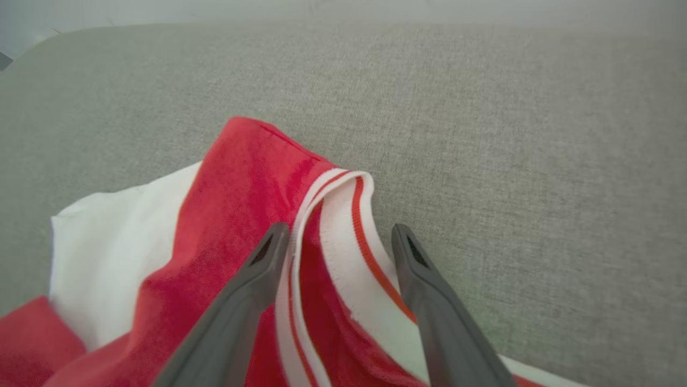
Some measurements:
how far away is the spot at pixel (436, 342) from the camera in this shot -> Seen from the camera, the spot at pixel (436, 342) lies at a depth of 0.065 meters.
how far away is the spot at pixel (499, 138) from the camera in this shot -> Seen from the camera, the spot at pixel (499, 138) lies at a depth of 0.147 meters.
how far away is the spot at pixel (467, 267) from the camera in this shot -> Seen from the camera, the spot at pixel (467, 267) lies at a depth of 0.125 meters.
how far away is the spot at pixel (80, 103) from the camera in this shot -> Seen from the camera, the spot at pixel (80, 103) lies at a depth of 0.241 meters.
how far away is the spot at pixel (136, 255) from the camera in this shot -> Seen from the camera, the spot at pixel (136, 255) lies at a depth of 0.142 meters.
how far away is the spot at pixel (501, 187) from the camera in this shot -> Seen from the camera, the spot at pixel (501, 187) lies at a depth of 0.136 meters.
